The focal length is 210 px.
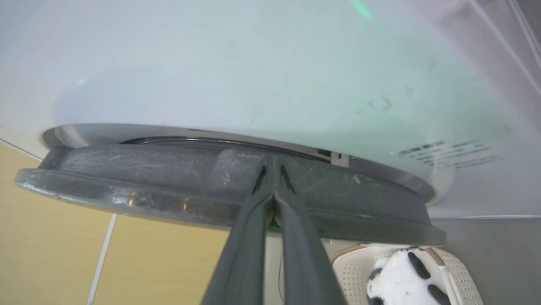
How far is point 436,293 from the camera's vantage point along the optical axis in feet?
1.173

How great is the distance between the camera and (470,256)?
1.341ft

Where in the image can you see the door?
(126, 186)

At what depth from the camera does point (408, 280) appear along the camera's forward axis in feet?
1.298

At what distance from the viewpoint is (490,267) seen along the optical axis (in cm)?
37.8

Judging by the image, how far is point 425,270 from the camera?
0.379m

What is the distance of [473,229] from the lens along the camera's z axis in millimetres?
416
